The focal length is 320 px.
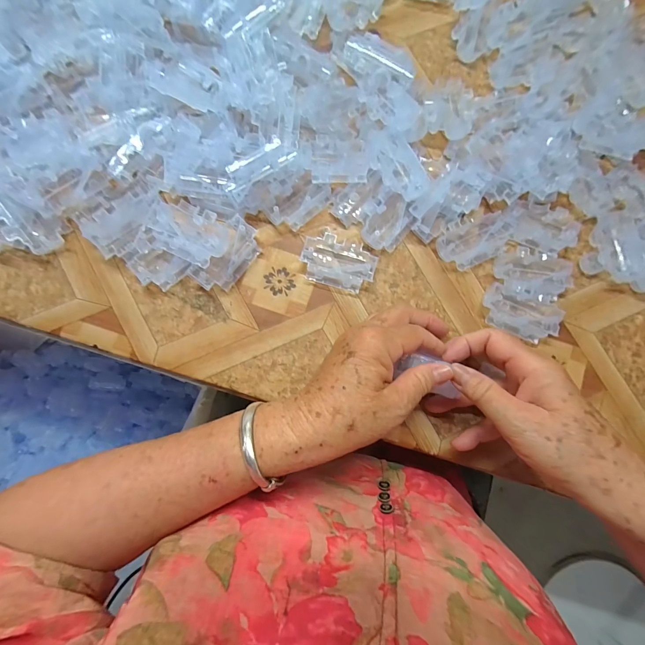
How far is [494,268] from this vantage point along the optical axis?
308 millimetres

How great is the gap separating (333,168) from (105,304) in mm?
239

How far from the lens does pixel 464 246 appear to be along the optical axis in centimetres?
31.0

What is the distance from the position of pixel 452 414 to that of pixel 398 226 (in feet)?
0.587

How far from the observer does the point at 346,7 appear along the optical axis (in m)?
0.314

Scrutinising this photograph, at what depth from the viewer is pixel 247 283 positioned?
0.298 m

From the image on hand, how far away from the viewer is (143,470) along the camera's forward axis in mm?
206

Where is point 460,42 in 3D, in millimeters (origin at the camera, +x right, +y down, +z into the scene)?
(141, -285, 328)

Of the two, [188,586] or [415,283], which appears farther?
[415,283]

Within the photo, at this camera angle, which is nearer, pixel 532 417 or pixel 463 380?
pixel 532 417

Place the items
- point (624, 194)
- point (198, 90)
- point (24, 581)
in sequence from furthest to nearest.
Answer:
point (624, 194) → point (198, 90) → point (24, 581)

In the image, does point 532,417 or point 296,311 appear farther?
point 296,311

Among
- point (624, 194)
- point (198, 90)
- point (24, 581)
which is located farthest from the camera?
point (624, 194)

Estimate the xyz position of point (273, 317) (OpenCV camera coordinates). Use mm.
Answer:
(-45, -5, 297)

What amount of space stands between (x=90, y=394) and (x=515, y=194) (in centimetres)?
89.2

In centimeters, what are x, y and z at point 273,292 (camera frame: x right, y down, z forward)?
(-4.6, -2.8, 29.9)

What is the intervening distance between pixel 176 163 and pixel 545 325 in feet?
1.193

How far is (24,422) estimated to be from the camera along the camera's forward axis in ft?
2.440

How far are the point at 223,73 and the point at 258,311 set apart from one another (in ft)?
0.688

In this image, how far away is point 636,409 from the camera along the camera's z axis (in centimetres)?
30.3

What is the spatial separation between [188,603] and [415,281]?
0.281 m

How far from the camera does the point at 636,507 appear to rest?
174mm

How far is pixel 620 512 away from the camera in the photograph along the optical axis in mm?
176
